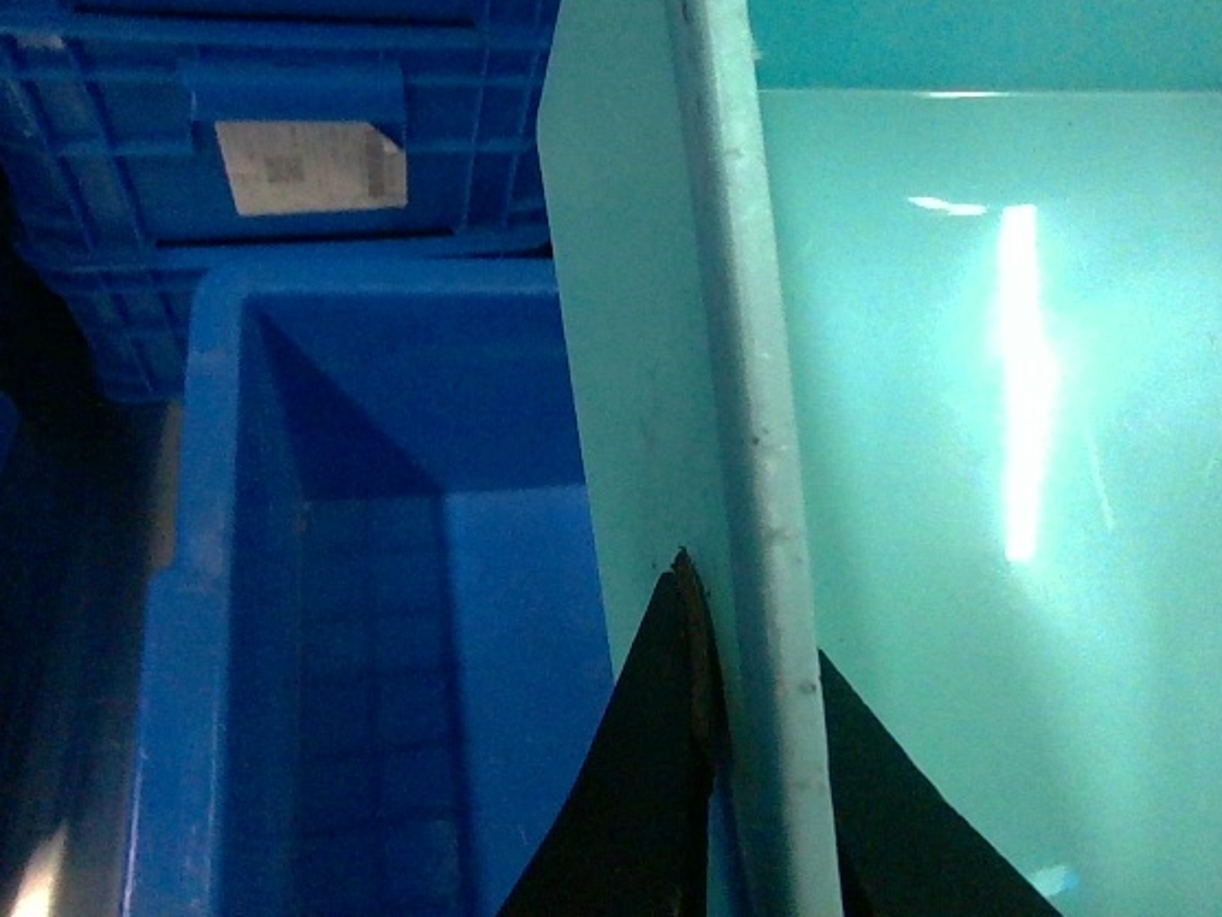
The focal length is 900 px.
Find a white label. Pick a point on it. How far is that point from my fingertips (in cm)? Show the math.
Where the fingertips would meet: pixel (708, 614), depth ≈ 10.0 cm
White label: pixel (290, 170), depth ≈ 48.2 cm
Forward = object depth - fingertip depth = 48.2 - 10.0 = 38.2 cm
Right of the fingertips ≈ -19.2 cm
Down from the fingertips ≈ -15.5 cm
Straight-line distance = √(forward² + right² + down²) = √(38.2² + (-19.2)² + (-15.5)²) = 45.5 cm
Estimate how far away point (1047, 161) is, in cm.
19.5
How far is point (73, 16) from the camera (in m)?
0.38
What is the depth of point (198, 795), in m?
0.23
